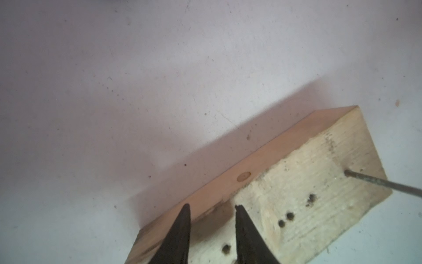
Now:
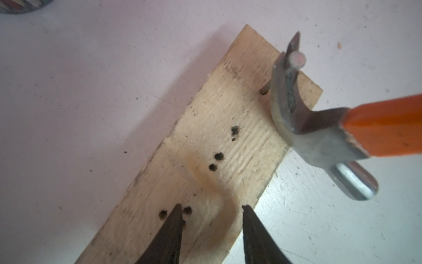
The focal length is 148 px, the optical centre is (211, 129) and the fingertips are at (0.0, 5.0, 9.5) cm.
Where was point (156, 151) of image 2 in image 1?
[242, 189]
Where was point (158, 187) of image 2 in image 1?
[231, 221]
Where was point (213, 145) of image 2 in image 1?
[289, 204]
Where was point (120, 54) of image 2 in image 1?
[198, 64]
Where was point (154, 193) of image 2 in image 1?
[226, 226]
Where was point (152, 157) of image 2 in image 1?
[236, 193]
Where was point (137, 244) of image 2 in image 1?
out of view
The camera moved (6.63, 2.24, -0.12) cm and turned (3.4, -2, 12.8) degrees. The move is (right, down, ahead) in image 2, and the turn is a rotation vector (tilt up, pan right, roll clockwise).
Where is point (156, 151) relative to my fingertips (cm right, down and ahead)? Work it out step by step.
In image 1: (242, 189)
Lens distortion: small
Corrected for the turn = (242, 189) rotated by (-3.4, 2, -12.8) degrees = (262, 191)
Shift in x = 262 - 156 = 106 px
Pixels from centre = 262 - 211 = 51 px
Depth = (focal length * move right - pixels from centre * move ahead) / shift = (148 * 6.63 - 51 * (-0.12)) / 106 = (981.24 - (-6.12)) / 106 = 987.36 / 106 = 9.3 cm
Right of the camera = (x - centre x) * depth / focal length = (156 - 211) * 9.3 / 148 = -3.5 cm
Down from the camera = (y - centre y) * depth / focal length = (151 - 129) * 9.3 / 148 = 1.4 cm
From the fingertips = (right, down, depth) - fingertips = (-3.5, 1.4, 9.3) - (0.0, 5.0, 9.5) = (-3.5, -3.6, -0.2) cm
Would the fingertips close on that exact spot? no
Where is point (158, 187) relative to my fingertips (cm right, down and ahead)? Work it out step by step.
In image 1: (231, 221)
Lens distortion: small
Corrected for the turn = (231, 221) rotated by (-3.4, 2, -12.8) degrees = (259, 227)
Shift in x = 259 - 158 = 101 px
Pixels from centre = 259 - 211 = 48 px
Depth = (focal length * move right - pixels from centre * move ahead) / shift = (148 * 6.63 - 48 * (-0.12)) / 101 = (981.24 - (-5.76)) / 101 = 987 / 101 = 9.8 cm
Right of the camera ~ -3.5 cm
Down from the camera ~ 3.6 cm
From the fingertips = (right, down, depth) - fingertips = (-3.5, 3.6, 9.8) - (0.0, 5.0, 9.5) = (-3.5, -1.4, 0.3) cm
Would the fingertips close on that exact spot? maybe
